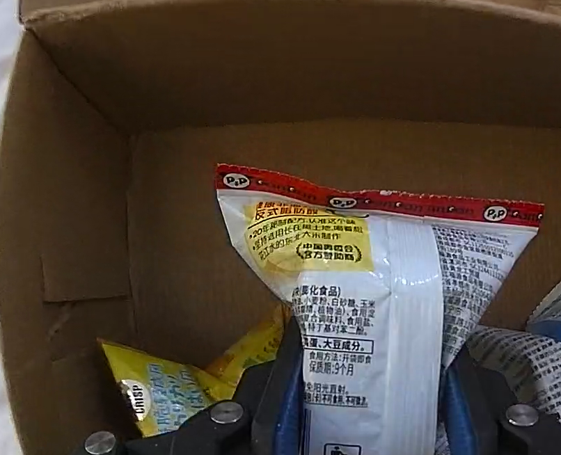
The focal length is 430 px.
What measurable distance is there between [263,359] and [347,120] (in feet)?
0.386

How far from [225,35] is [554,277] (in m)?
0.202

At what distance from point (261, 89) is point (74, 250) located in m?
0.094

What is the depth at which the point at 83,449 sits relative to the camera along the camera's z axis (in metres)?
0.071

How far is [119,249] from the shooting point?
0.612 ft

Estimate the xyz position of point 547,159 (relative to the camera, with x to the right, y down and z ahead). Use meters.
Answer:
(0.147, -0.039, 0.204)

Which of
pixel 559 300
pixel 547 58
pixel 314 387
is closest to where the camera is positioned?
pixel 314 387

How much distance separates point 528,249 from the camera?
0.654 ft

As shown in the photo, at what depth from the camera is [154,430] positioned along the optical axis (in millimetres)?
127

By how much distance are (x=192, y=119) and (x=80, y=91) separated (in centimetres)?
6.0

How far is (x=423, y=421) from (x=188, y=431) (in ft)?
0.170

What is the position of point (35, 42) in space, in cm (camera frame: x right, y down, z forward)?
(-7.9, -5.5, 10.9)

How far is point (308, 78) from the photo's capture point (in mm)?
157

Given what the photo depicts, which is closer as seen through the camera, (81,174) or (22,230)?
(22,230)

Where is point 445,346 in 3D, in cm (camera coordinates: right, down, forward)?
(3.7, 2.8, 9.2)

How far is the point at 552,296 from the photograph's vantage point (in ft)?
0.641

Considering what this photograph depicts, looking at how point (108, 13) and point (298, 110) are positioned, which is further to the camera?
point (298, 110)

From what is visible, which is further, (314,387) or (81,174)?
(81,174)

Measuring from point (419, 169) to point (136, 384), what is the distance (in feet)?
0.523

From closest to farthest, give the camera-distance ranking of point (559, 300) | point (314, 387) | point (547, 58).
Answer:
point (314, 387) < point (547, 58) < point (559, 300)

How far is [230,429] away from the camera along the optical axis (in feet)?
0.247

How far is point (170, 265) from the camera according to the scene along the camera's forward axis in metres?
0.199

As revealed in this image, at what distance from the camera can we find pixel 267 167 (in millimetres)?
202
